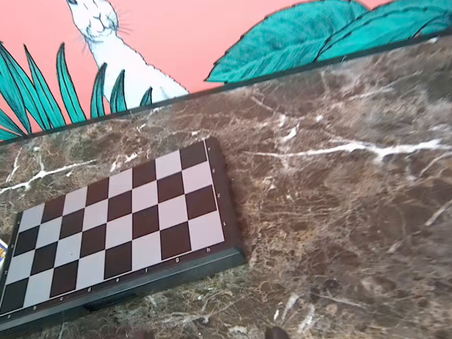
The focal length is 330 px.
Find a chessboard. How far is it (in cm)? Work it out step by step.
Position in the image: (141, 231)
Edge pixels: (0, 276), (231, 199)
Size in pixels = √((231 − 0)² + (276 − 199)²) = 243 px
True size ≈ 27.8 cm
Depth = focal length × true size ÷ size in pixels = 330 × 27.8 ÷ 243 = 37.8 cm
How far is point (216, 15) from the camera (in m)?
0.449
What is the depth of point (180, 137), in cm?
45.4
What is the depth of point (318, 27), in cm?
45.1
